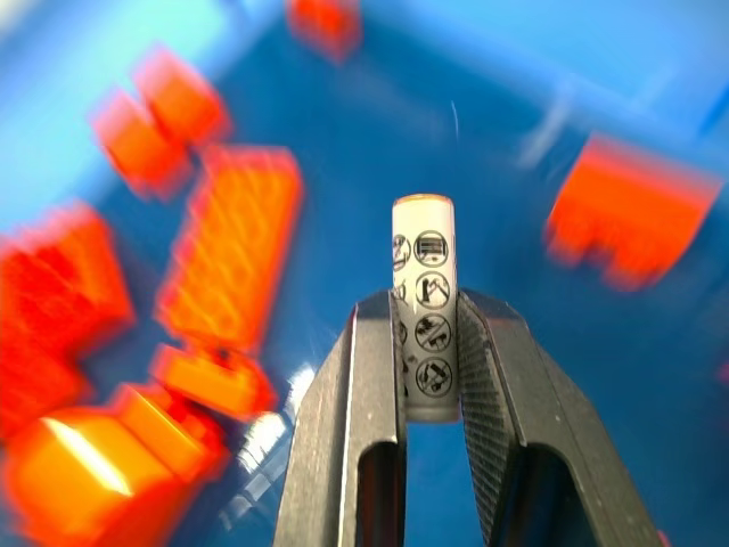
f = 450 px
<question>How far back from the lens is the point at 488,376?
A: 6.8 cm
B: 3.5 cm</question>
<answer>A</answer>
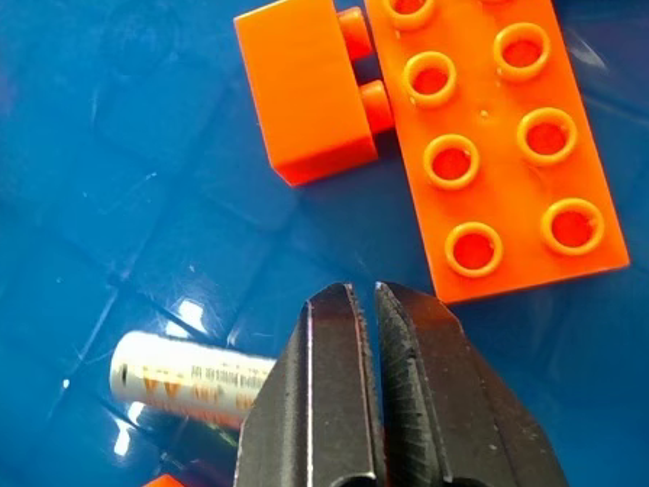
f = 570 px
<question>How far back from the lens is the point at 228,368?
A: 28.2 cm
B: 17.4 cm
C: 10.7 cm</question>
<answer>C</answer>
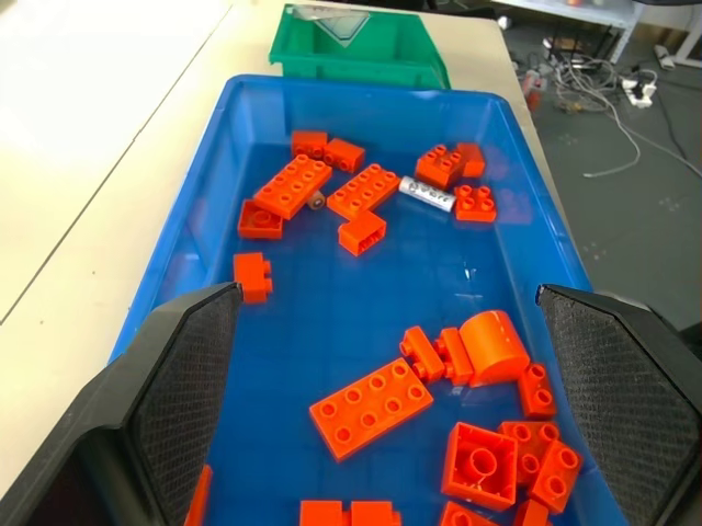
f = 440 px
<question>How far back from the lens is the point at 215,119?
A: 57.7 cm
B: 29.3 cm</question>
<answer>B</answer>
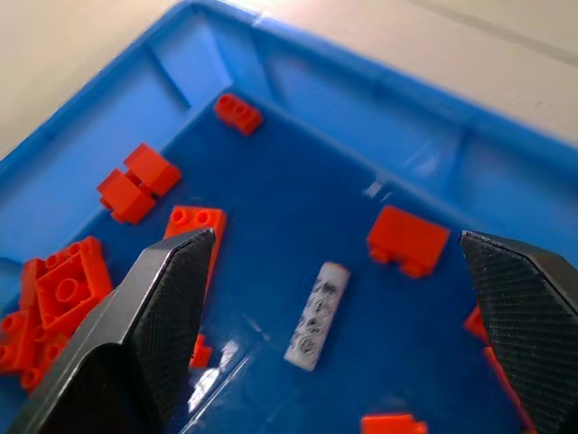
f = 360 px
<question>How far back from the lens is the point at 256,154?
A: 12.7 cm
B: 35.9 cm
C: 21.3 cm
D: 60.3 cm</question>
<answer>C</answer>
